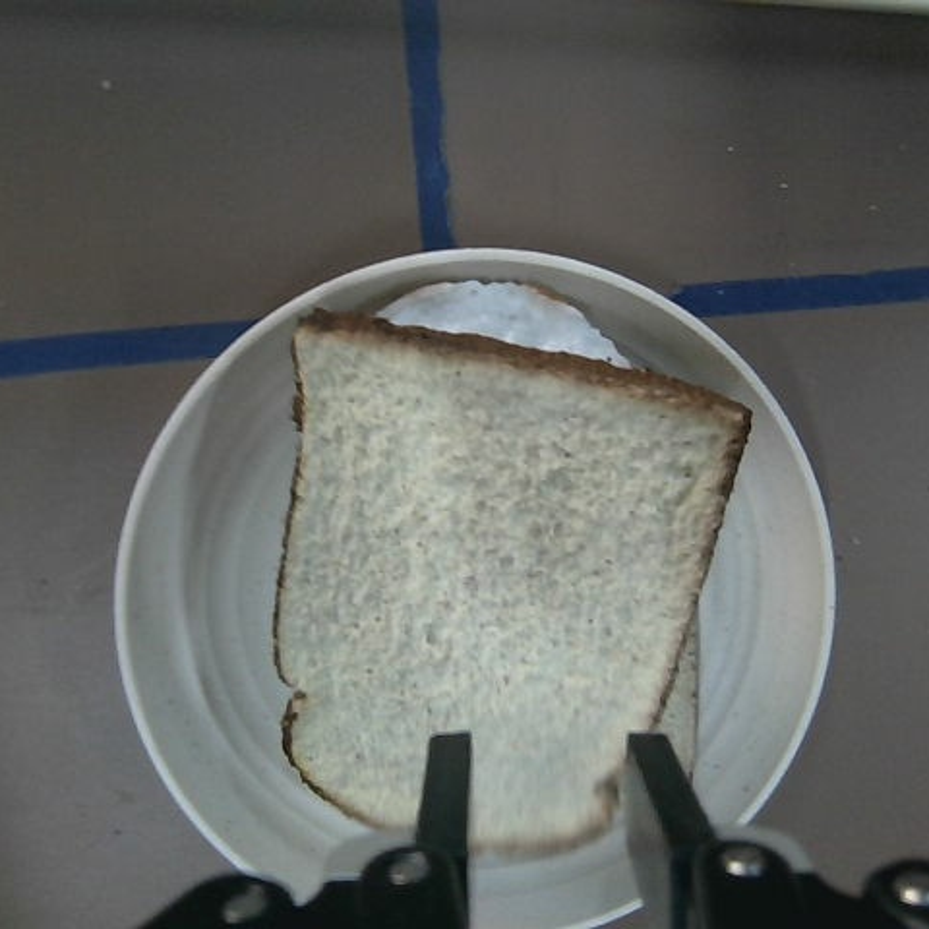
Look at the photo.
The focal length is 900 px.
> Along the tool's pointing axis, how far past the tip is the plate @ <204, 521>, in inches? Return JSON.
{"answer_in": 3.7}
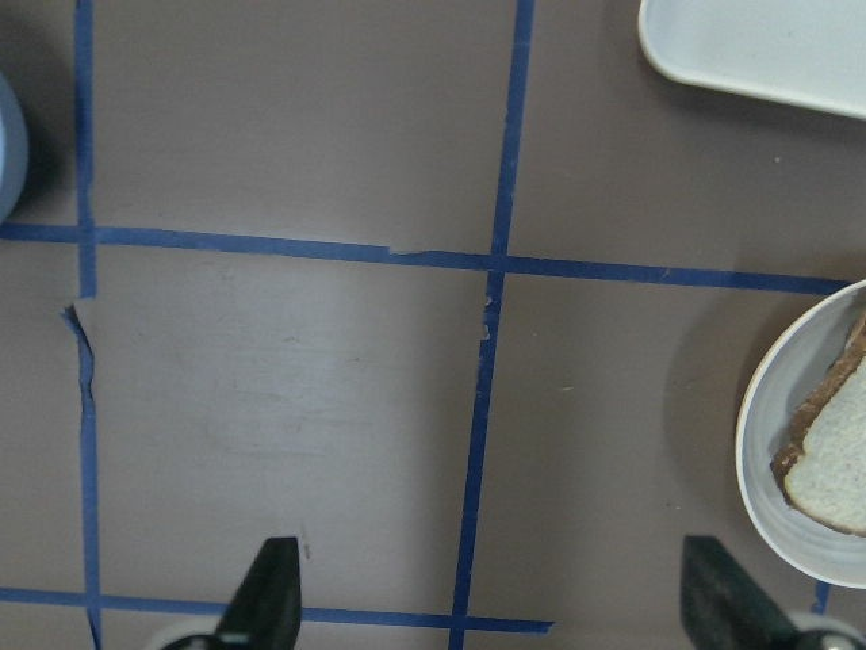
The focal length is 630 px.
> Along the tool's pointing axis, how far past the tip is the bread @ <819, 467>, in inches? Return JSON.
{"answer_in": 8.0}
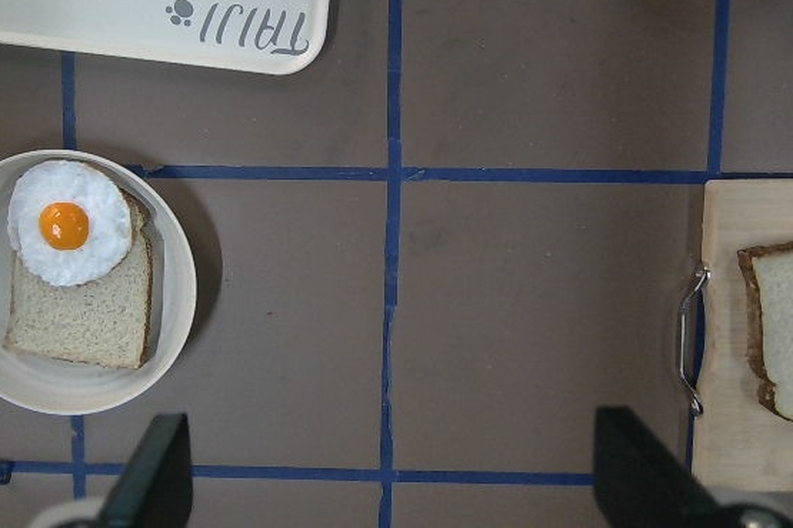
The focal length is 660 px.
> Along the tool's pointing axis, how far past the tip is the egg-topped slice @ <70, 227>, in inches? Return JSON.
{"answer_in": 12.5}
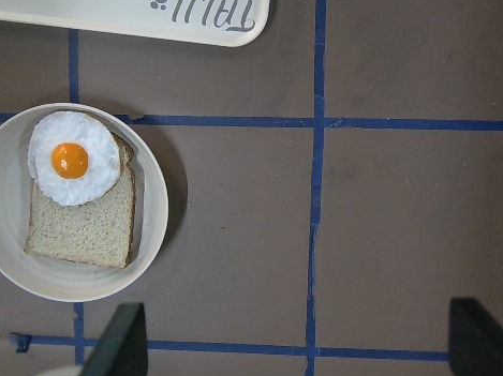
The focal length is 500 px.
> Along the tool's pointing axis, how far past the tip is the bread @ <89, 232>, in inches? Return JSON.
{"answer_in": 12.9}
